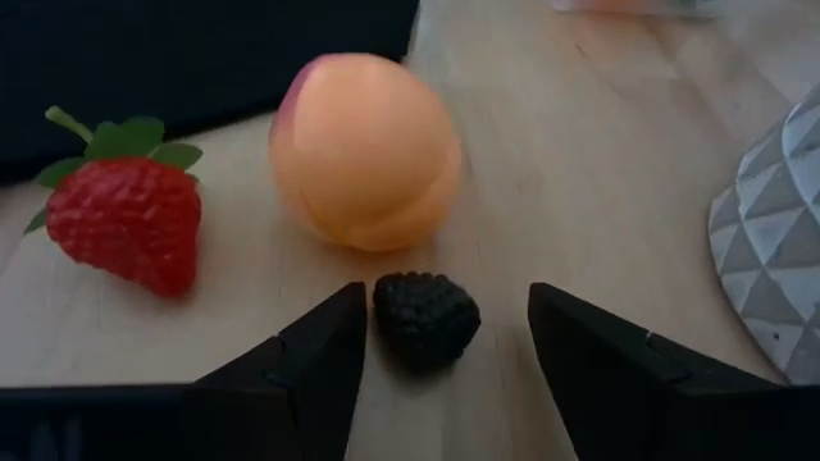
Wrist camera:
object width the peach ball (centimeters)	4.7
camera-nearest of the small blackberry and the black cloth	small blackberry
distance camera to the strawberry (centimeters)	9.4
